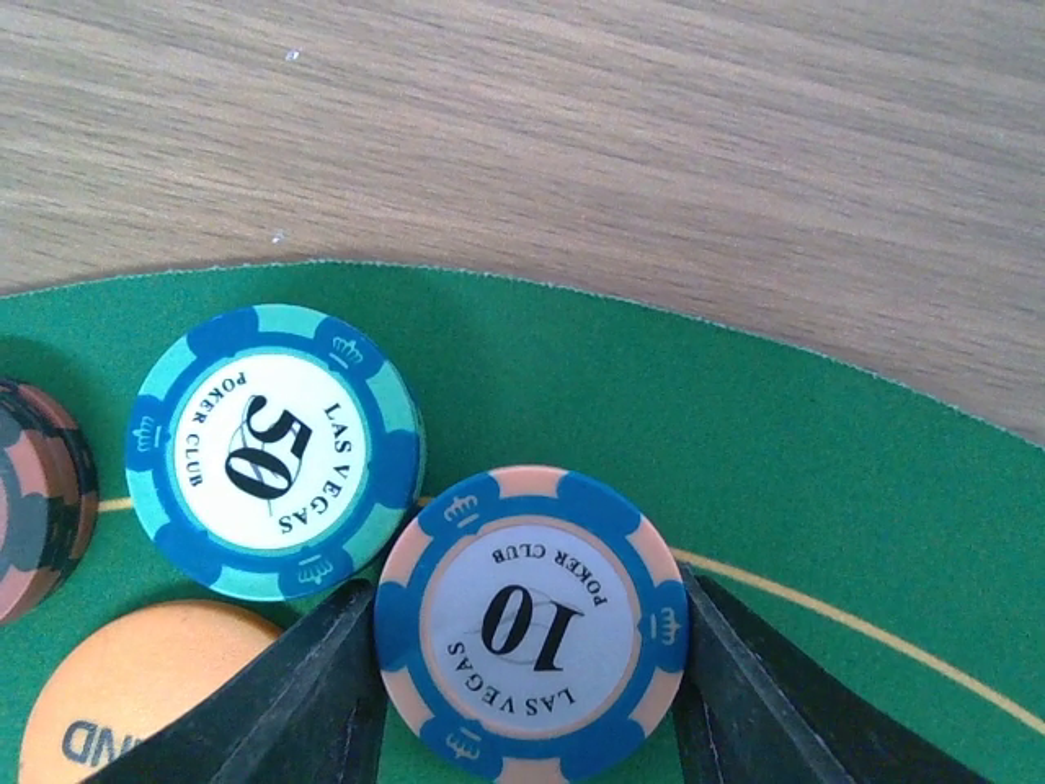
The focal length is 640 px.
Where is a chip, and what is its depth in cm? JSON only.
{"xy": [531, 624], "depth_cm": 8.0}
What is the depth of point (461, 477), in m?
0.098
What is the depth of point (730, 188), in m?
0.102
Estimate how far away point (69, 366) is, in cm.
10.1
